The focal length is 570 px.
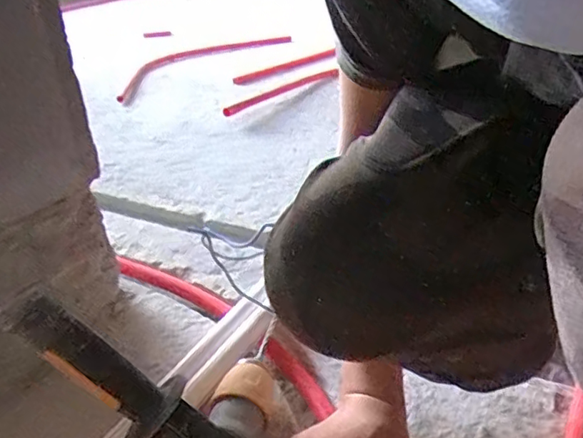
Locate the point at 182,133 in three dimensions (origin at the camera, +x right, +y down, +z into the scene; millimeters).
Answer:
(-246, -193, 1284)

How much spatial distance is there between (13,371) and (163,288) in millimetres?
210

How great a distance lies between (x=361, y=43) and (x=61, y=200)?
405 millimetres

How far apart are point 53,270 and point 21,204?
93mm

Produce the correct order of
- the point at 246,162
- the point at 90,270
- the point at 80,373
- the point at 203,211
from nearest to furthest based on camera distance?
1. the point at 80,373
2. the point at 90,270
3. the point at 203,211
4. the point at 246,162

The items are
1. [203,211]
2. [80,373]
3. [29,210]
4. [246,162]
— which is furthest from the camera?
[246,162]

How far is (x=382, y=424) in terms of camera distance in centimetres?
44.6

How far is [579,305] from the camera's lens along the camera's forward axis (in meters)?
0.157

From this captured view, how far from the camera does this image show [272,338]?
0.616 metres

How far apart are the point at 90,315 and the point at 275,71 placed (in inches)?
43.19

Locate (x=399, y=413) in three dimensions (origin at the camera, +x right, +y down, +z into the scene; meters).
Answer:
(0.088, 0.159, 0.465)

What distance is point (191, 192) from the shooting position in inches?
39.63

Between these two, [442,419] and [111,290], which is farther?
[111,290]

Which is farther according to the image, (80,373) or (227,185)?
(227,185)

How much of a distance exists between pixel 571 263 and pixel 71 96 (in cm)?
57.2

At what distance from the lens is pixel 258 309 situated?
0.641m

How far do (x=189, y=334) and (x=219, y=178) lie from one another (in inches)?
17.62

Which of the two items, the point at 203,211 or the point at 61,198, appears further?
the point at 203,211

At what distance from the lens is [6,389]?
603mm

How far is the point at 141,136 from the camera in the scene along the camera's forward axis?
1296 millimetres

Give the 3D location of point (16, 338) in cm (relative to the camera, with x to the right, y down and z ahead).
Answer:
(-29.5, 12.8, 61.0)

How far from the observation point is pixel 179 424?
1.422ft

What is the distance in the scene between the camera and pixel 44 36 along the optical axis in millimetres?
558
